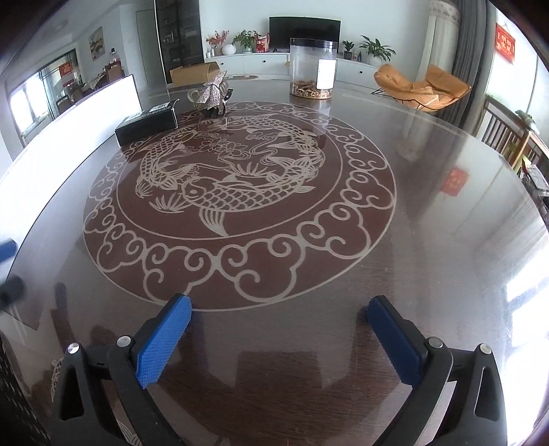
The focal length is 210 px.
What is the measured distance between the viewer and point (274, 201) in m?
0.162

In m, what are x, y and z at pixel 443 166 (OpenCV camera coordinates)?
(0.226, -0.095, 0.212)

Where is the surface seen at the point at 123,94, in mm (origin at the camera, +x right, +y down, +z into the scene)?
(-308, -282, 262)

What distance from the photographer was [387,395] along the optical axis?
80mm

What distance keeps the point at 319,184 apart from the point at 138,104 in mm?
432

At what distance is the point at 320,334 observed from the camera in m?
0.105

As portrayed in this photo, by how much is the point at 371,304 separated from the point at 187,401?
0.379ft

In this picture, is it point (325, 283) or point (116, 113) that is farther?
point (116, 113)

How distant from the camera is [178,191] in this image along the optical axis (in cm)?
17.1

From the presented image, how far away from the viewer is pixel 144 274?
0.406 ft

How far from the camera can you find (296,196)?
0.543 ft

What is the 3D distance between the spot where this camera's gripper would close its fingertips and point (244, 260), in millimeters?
31

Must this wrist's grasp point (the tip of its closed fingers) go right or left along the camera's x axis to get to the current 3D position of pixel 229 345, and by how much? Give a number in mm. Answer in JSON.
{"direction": "left", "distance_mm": 27}

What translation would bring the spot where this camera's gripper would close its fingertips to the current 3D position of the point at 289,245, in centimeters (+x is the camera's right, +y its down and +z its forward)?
(0.6, -3.0, 0.9)

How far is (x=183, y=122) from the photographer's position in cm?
26.7

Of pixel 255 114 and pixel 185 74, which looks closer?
pixel 255 114

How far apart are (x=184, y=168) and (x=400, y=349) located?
0.223 metres

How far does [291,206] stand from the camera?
0.523 feet

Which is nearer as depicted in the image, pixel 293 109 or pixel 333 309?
pixel 333 309

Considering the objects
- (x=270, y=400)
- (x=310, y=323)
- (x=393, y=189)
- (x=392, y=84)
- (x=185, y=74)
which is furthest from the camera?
(x=185, y=74)

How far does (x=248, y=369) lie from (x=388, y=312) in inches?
2.99

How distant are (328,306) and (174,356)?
0.093 meters

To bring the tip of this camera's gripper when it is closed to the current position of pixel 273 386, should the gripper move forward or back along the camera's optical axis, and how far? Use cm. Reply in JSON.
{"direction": "back", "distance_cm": 4.1}

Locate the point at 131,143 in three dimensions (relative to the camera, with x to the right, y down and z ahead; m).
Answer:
(-0.223, -0.141, 0.244)

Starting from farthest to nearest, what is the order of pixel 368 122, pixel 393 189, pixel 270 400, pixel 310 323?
pixel 368 122
pixel 393 189
pixel 310 323
pixel 270 400

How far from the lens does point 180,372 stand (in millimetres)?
89

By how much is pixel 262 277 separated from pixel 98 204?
0.654 ft
